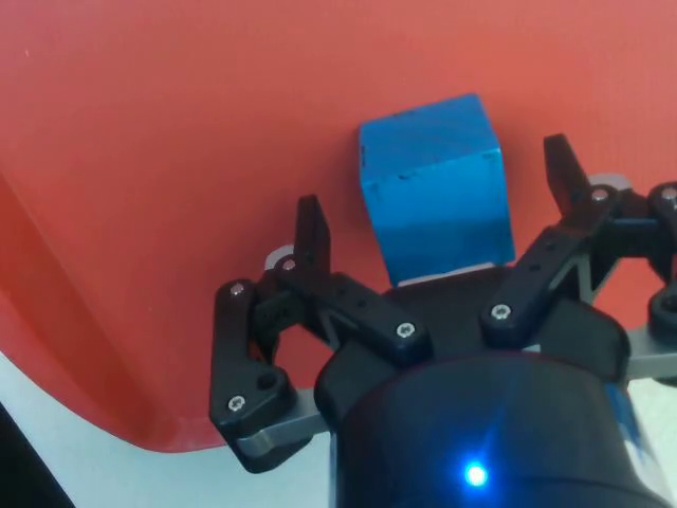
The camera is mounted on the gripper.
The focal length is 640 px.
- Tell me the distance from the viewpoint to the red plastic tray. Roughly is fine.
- 275 mm
